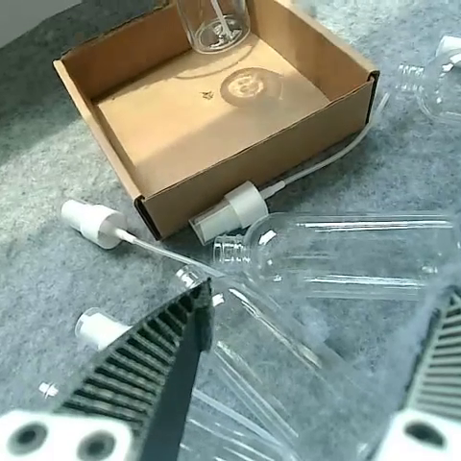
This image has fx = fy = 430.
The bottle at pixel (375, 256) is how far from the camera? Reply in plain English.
Along the camera's viewing axis, the bottle at pixel (375, 256) is 0.228 meters out.
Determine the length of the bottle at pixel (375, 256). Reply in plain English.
The longest visible dimension of the bottle at pixel (375, 256) is 0.126 meters.
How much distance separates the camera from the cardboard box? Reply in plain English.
The camera is separated from the cardboard box by 0.302 meters.
